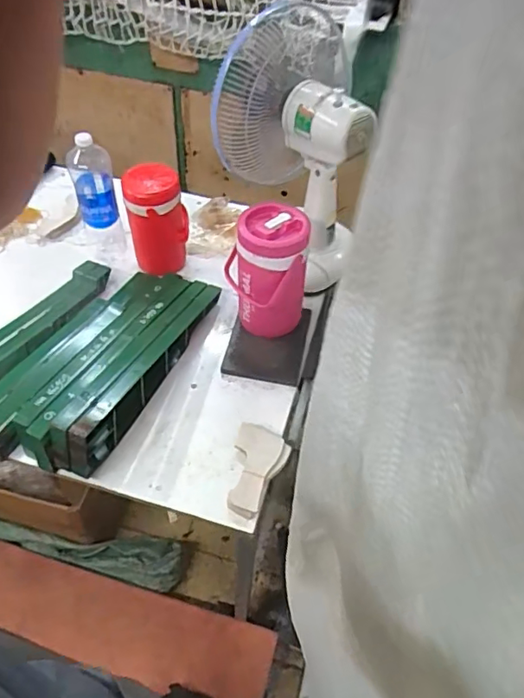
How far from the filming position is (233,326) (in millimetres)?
1164

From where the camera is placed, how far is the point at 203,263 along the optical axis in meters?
1.297

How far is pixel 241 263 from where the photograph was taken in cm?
99.4

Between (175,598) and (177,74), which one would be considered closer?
(175,598)

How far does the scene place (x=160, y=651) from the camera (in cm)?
131.0

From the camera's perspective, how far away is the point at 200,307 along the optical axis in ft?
3.744

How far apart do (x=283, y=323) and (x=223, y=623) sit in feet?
2.612

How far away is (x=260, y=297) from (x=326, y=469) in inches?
29.57

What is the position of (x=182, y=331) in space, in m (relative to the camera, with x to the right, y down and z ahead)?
(-0.157, -0.036, 1.077)

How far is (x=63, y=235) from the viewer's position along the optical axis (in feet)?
4.304

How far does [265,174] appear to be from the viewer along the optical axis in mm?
1203

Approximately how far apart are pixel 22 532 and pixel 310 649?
81.9cm

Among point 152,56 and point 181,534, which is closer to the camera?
point 181,534

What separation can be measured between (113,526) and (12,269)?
81.2 centimetres

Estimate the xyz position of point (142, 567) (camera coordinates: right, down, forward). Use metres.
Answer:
(-0.318, 0.579, 1.467)

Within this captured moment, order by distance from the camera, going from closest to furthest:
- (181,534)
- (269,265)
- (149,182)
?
(269,265) → (149,182) → (181,534)

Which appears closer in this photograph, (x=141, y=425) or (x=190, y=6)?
(x=141, y=425)

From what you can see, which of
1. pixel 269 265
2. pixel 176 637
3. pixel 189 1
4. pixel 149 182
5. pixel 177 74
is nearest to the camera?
pixel 269 265

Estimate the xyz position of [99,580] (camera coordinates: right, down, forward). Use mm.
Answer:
(-428, 606, 1450)

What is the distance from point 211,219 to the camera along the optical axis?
1358mm

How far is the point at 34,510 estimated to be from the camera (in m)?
1.472

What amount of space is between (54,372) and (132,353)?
0.141 m

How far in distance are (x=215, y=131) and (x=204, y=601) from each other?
1206mm
